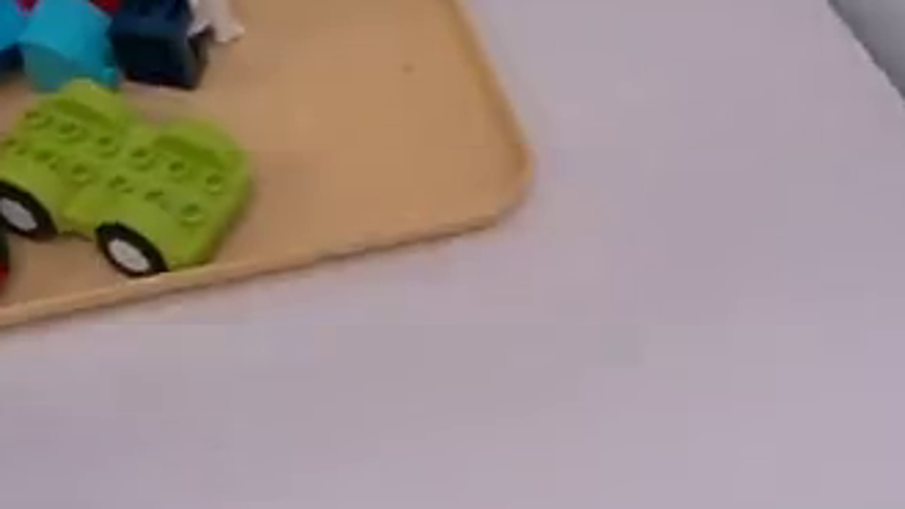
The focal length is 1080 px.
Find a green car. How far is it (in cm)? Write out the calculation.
Pixel: (158, 193)
Edges: (3, 138), (233, 224)
Apparent size = √((233 − 3)² + (224 − 138)²) = 246 px
True size ≈ 9.6 cm
Distance = focal length × true size ÷ apparent size = 1080 × 9.6 ÷ 246 = 42.1 cm
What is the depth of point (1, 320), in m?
0.38
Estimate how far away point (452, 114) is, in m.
0.46
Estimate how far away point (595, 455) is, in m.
0.37
